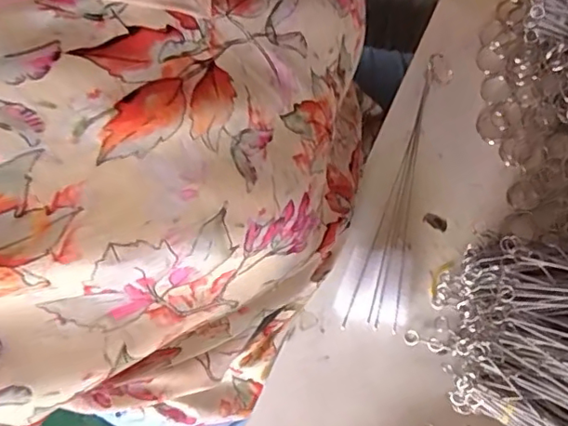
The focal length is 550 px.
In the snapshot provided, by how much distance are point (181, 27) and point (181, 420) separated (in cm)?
30.6

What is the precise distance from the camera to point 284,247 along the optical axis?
27.1 centimetres

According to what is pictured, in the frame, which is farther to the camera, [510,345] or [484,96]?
[484,96]

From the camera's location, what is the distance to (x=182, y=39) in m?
0.213

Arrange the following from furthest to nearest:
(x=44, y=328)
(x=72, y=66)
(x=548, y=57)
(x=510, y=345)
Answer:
1. (x=548, y=57)
2. (x=510, y=345)
3. (x=44, y=328)
4. (x=72, y=66)

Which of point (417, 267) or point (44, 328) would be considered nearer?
point (44, 328)

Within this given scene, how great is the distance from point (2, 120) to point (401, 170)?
0.925 ft

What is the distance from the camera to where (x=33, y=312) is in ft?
0.702

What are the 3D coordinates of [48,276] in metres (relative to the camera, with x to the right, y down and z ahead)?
(-0.074, 0.021, 0.196)

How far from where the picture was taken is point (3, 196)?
18.1cm

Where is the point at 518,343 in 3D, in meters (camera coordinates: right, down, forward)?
(0.138, 0.077, 0.305)

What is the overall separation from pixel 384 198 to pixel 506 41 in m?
0.162

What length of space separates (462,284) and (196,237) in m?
0.207

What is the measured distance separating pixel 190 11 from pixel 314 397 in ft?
0.873

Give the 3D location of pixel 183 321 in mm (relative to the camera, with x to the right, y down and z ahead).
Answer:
(-43, 49, 259)

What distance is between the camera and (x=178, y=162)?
21.9 centimetres

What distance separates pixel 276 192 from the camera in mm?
256

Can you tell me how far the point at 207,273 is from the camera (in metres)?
0.253

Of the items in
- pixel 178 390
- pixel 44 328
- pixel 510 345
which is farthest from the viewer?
pixel 178 390

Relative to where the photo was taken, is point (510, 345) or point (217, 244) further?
point (510, 345)

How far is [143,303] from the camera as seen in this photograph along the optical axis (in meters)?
0.244

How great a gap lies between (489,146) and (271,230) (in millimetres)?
220

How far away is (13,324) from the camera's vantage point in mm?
212
